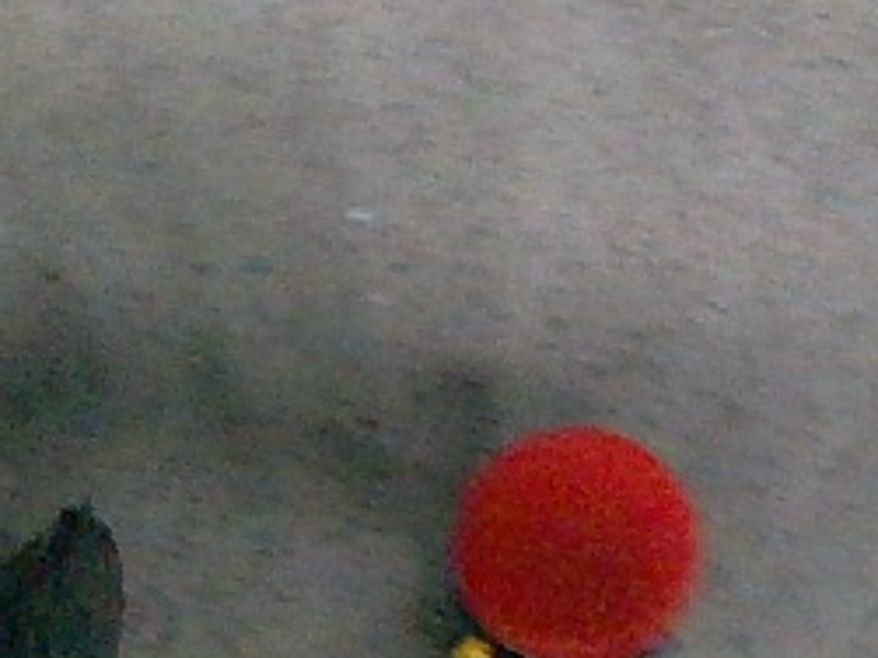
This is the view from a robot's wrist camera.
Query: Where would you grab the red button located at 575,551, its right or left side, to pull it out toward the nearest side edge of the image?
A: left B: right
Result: B
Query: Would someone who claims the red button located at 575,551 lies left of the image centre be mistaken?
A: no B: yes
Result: B
